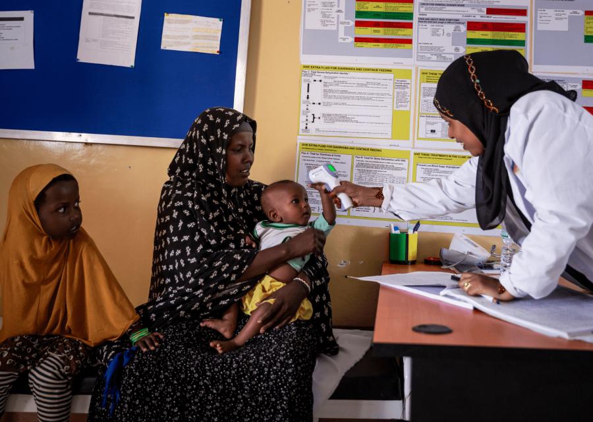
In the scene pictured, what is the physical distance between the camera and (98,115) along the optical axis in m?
2.55

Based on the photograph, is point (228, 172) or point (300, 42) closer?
point (228, 172)

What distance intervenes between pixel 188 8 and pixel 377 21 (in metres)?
0.99

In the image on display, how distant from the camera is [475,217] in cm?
260

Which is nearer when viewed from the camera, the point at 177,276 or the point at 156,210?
the point at 177,276

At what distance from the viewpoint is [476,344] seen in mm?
917

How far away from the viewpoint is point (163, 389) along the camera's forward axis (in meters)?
1.59

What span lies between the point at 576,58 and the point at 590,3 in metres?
0.30

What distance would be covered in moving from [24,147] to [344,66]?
1.71 meters

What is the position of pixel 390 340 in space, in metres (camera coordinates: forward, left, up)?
(0.93, -0.18, -0.24)

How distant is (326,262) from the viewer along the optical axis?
2.13m

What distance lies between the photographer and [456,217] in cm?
261

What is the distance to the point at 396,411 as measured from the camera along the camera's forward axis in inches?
67.7

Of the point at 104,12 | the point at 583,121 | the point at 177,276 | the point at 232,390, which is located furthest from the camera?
the point at 104,12

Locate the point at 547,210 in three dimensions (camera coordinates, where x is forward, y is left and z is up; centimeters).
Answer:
(116, -59, 0)

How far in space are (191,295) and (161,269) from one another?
228 mm

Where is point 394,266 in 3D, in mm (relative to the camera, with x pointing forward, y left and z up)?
(2354, -464, -261)

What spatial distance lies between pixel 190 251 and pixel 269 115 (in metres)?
1.03

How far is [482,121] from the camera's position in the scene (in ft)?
4.70

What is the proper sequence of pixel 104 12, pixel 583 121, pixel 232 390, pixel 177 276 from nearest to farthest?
pixel 583 121 < pixel 232 390 < pixel 177 276 < pixel 104 12

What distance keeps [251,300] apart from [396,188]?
725 mm

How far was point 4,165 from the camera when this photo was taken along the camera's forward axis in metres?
2.57
